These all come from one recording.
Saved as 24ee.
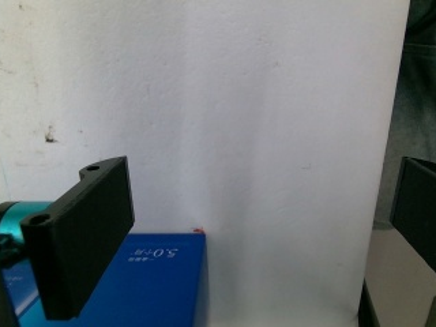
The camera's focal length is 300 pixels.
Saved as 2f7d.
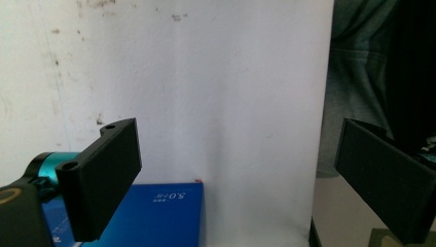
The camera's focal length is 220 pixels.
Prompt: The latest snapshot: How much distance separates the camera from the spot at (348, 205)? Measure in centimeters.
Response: about 103.2 centimeters

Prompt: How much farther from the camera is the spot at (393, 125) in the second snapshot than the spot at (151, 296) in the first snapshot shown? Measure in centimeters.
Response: 16.7 centimeters

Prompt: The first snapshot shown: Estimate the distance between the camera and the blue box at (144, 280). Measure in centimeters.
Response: about 19.6 centimeters

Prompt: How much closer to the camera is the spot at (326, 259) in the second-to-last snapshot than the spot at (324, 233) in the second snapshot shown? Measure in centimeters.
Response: 82.5 centimeters

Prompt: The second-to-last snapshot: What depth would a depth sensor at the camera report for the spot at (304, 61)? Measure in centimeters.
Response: about 20.7 centimeters

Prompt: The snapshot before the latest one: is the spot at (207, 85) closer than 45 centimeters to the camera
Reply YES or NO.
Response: YES

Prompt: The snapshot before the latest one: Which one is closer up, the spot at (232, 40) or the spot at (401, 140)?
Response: the spot at (232, 40)

